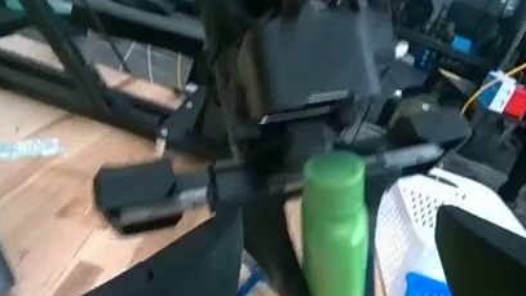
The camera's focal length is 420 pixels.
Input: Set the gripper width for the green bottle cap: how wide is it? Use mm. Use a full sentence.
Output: Edge to edge, the green bottle cap spans 21mm.
